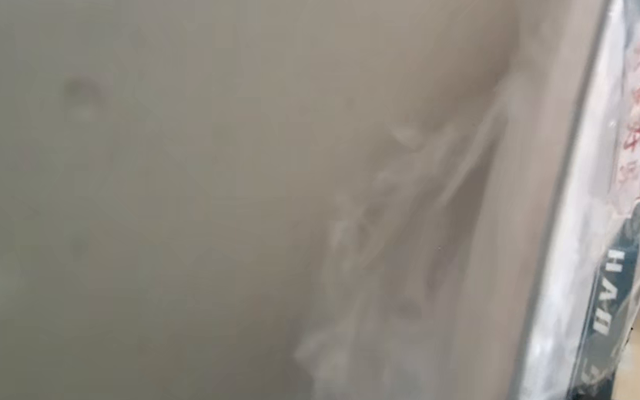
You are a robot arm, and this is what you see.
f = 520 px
Prompt: Checking: how far is the spot at pixel (203, 285) from my camera right now? A rough figure will do. Use a full sentence.
Response: From the viewpoint of this photo, the spot at pixel (203, 285) is 6 cm away.

Prompt: Range to the spot at pixel (27, 208)? A rough figure will do. Use a full sentence.
Response: Along the camera's viewing axis, the spot at pixel (27, 208) is 5 cm out.

Prompt: Quick one: depth of the spot at pixel (15, 102)? A rough figure will do. Use a full sentence.
Response: The z-distance from the camera to the spot at pixel (15, 102) is 4 cm.

Prompt: does the spot at pixel (59, 126) exceed 2 cm in distance from the camera
Response: yes

Prompt: In this picture, how far from the camera is the spot at pixel (72, 62)? A rough figure will do. Use a full sentence.
Response: The range from the camera to the spot at pixel (72, 62) is 4 cm.

Prompt: Could you estimate how far the spot at pixel (15, 34) is from the camera? A rough figure will do. Use a full sentence.
Response: Along the camera's viewing axis, the spot at pixel (15, 34) is 4 cm out.

